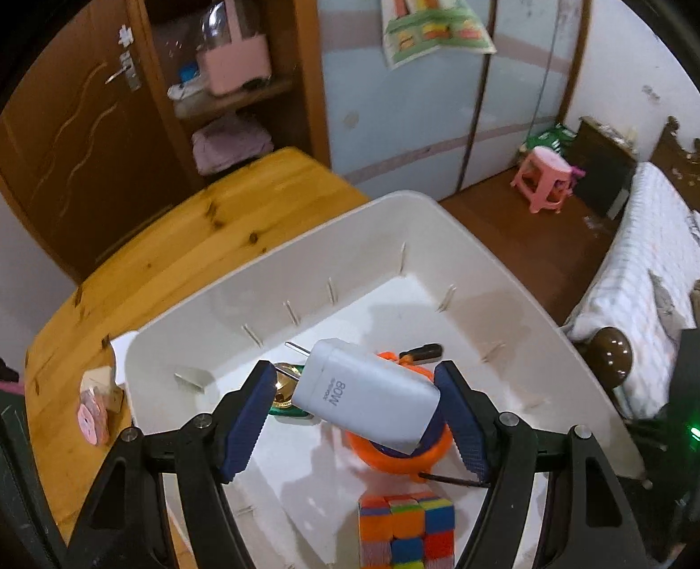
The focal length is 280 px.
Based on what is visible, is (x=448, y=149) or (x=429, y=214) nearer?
(x=429, y=214)

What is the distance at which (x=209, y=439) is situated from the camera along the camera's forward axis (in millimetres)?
65

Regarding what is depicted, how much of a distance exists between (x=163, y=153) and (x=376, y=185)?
3.049ft

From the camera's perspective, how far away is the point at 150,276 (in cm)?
27.5

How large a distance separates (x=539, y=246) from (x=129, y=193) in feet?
6.465

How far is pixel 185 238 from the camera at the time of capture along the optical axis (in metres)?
0.305

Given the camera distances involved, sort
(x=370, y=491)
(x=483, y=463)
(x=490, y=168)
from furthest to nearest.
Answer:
(x=490, y=168)
(x=370, y=491)
(x=483, y=463)

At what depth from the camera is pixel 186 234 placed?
1.015 feet

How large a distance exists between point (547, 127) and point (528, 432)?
2313 millimetres

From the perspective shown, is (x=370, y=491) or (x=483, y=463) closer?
(x=483, y=463)

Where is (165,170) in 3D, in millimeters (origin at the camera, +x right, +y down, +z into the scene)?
(-828, -515, 949)

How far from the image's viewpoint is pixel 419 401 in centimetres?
9.5

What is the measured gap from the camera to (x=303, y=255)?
0.179 m

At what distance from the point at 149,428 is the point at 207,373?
87mm

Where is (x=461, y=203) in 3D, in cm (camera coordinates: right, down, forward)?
(56.5, -41.6, 128.0)

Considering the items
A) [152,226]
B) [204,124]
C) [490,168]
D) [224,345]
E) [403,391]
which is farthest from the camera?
[490,168]

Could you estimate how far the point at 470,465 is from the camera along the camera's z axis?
2.63 inches

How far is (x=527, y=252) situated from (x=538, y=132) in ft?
3.474

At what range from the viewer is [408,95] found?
70.8 centimetres

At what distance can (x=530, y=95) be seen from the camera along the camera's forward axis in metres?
1.017

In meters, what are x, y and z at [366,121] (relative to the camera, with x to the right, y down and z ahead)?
(0.046, -0.485, 0.712)

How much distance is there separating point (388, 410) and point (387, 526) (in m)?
0.082

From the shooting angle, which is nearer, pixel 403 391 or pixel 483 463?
pixel 483 463
